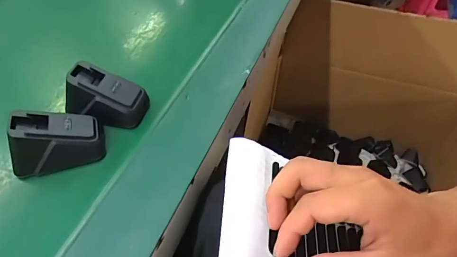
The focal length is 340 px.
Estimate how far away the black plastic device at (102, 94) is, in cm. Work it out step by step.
Opposite edges: (66, 78), (149, 106)
Real span: about 7.8 cm
Span in pixels = sqrt((149 - 66)^2 + (106 - 78)^2) = 88 px
Depth = focal length * real span / span in pixels = 340 * 7.8 / 88 = 30.1 cm
